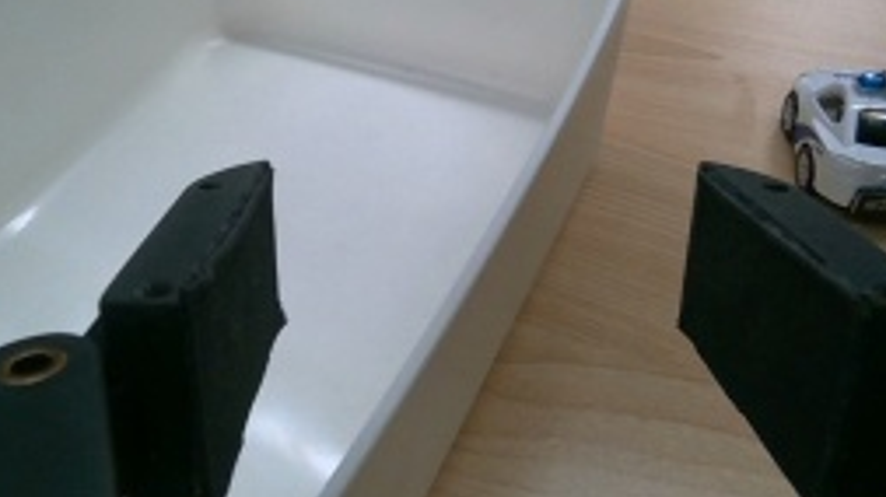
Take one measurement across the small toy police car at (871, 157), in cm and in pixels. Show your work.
Physical size ≈ 4.4 cm
Edges: (871, 71), (871, 215)
Size in pixels = 215 - 71 = 144 px
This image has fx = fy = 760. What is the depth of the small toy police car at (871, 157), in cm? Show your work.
Distance = focal length * physical size / size in pixels = 760 * 4.4 / 144 = 23.2 cm
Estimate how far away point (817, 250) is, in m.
0.077
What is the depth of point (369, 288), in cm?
24.4
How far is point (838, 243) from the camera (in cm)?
7.8
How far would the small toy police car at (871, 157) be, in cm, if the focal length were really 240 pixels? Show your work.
Distance = focal length * physical size / size in pixels = 240 * 4.4 / 144 = 7.3 cm
